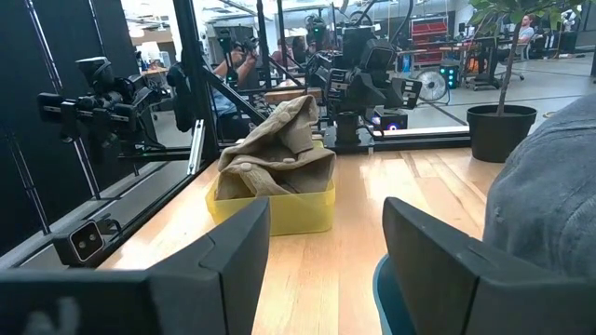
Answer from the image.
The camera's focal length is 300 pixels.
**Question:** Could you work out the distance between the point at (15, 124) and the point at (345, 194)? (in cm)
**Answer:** Best guess: 274.2 centimetres.

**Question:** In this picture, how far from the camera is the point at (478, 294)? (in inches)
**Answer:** About 2.3 inches.

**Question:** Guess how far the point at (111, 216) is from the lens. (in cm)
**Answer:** Roughly 53.0 centimetres from the viewpoint.

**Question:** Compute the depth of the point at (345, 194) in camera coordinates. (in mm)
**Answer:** It's roughly 552 millimetres from the lens.

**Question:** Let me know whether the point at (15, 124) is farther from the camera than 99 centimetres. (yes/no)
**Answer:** yes

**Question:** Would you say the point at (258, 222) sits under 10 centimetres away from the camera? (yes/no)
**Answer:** yes

